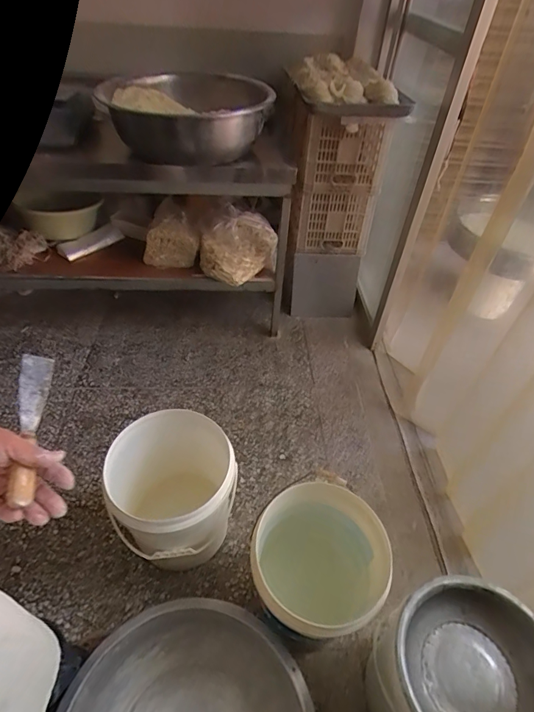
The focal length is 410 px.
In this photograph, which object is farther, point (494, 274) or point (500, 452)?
point (494, 274)

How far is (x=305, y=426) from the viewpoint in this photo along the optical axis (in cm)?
156.7

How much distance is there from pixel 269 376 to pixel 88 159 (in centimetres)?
102.2

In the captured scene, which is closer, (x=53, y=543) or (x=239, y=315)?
(x=53, y=543)

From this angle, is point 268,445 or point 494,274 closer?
point 268,445

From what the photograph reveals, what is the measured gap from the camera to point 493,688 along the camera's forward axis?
783mm

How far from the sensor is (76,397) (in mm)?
1602

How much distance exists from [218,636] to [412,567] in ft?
1.930

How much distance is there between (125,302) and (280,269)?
845 millimetres

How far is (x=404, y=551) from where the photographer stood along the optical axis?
1.250 meters

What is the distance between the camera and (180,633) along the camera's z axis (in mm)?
1016

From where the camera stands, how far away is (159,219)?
1.628 m

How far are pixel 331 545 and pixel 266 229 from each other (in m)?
1.197

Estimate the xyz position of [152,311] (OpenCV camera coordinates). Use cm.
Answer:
(-56.0, -21.5, 199.7)

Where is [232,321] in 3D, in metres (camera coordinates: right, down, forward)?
(-0.177, -0.177, 2.102)

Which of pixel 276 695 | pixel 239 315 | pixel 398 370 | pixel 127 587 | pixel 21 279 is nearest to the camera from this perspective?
pixel 276 695

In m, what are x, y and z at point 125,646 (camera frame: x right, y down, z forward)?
(-0.319, 0.656, 0.926)

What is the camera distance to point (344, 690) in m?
1.009

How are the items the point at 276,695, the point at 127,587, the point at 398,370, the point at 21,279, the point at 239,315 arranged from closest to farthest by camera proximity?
the point at 276,695 < the point at 127,587 < the point at 21,279 < the point at 398,370 < the point at 239,315

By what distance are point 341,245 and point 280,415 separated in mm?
846

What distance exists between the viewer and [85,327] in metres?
1.905

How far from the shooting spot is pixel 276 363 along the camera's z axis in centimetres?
180.0

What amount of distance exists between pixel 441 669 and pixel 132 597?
2.539 feet
